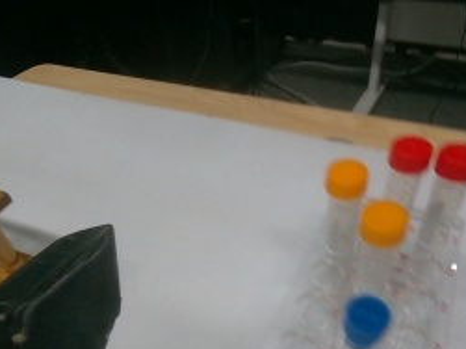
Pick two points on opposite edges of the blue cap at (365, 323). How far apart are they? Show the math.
Actual size ≈ 1.6 cm
Endpoints: (344, 323), (388, 323)
Size in pixels = 388 − 344 = 44 px
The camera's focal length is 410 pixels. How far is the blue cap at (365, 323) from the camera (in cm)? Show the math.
Depth = focal length × actual size / size in pixels = 410 × 1.6 / 44 = 14.9 cm
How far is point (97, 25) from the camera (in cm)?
149.3
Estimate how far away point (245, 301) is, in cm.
29.2
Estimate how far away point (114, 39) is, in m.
1.53
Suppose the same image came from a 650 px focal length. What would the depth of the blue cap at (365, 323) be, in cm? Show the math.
Depth = focal length × actual size / size in pixels = 650 × 1.6 / 44 = 23.6 cm
